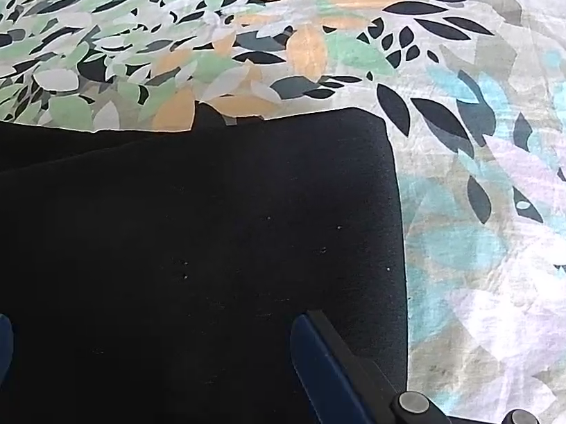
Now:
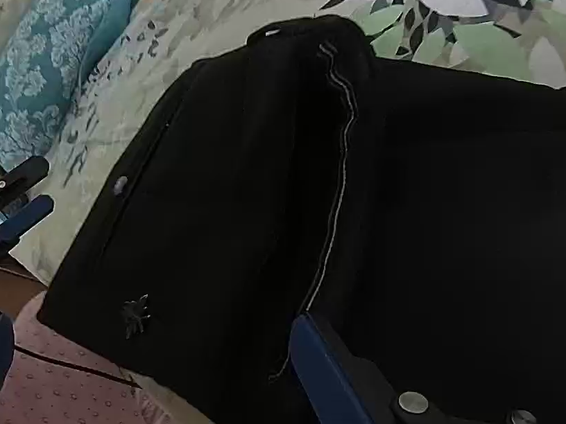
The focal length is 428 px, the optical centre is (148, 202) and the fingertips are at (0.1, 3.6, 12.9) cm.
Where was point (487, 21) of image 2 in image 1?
[75, 93]
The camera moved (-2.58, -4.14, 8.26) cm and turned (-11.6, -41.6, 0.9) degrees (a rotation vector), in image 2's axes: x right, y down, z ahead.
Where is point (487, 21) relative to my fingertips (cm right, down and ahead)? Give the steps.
Same point in image 1: (75, 93)
Lens distortion: too large to triangulate
Depth ≈ 15.2 cm
Right of the camera ≈ 17.4 cm
Down from the camera ≈ -9.3 cm
Offset = (right, down, depth) − fingertips = (17.4, -9.3, 15.2) − (0.1, 3.6, 12.9) = (17.3, -12.9, 2.3) cm
Between the fingers? no
